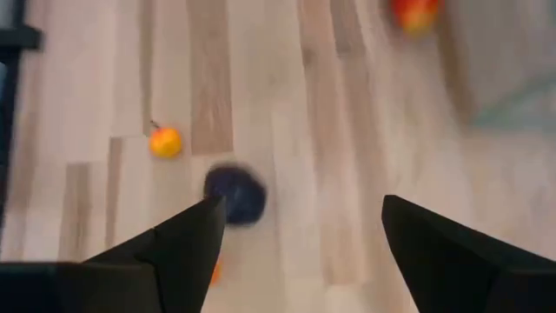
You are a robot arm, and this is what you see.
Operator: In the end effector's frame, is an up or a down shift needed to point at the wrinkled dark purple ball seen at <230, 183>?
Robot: down
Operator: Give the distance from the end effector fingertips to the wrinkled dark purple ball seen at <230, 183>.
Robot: 15.2cm
